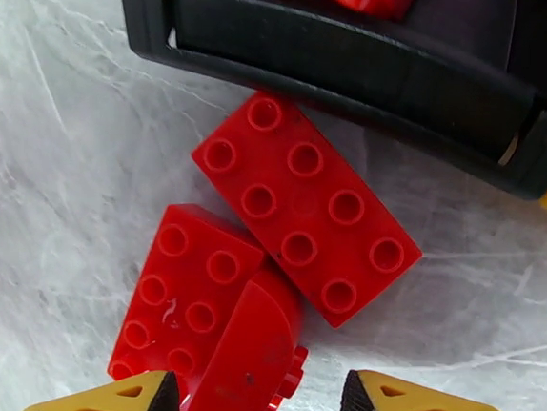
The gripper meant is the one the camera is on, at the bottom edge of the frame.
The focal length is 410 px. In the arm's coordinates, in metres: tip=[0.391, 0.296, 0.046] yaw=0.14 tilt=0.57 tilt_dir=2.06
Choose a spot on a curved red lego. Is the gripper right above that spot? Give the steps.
Curved red lego: at (242, 373)
Going straight down, the gripper lands at: (268, 383)
Offset right in the image: about -0.007 m
Offset up in the image: about 0.002 m
Image right, in the arm's axes = (cos(yaw), sin(yaw)) = (cos(0.14), sin(0.14)) = (0.990, 0.140)
Image up, in the arm's axes = (-sin(yaw), cos(yaw)) = (-0.140, 0.990)
Move = offset right * image right + offset up * image up = -0.007 * (0.990, 0.140) + 0.002 * (-0.140, 0.990) = (-0.007, 0.001) m
Goal = tip + move = (0.391, 0.296) + (-0.007, 0.001) = (0.384, 0.297) m
Length of the move = sqrt((-0.007)^2 + 0.001^2) = 0.007 m
Lined up (within 0.02 m)? 0.007 < 0.02, so yes
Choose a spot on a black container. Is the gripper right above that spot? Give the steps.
Black container: at (343, 55)
Going straight down, the gripper lands at: (268, 383)
Offset right in the image: about 0.019 m
Offset up in the image: about 0.078 m
Image right, in the arm's axes = (cos(yaw), sin(yaw)) = (cos(0.14), sin(0.14)) = (0.990, 0.140)
Image up, in the arm's axes = (-sin(yaw), cos(yaw)) = (-0.140, 0.990)
Move = offset right * image right + offset up * image up = 0.019 * (0.990, 0.140) + 0.078 * (-0.140, 0.990) = (0.008, 0.080) m
Goal = tip + move = (0.391, 0.296) + (0.008, 0.080) = (0.399, 0.376) m
Length of the move = sqrt(0.008^2 + 0.080^2) = 0.080 m
Lined up (within 0.02 m)? 0.080 >= 0.02, so no
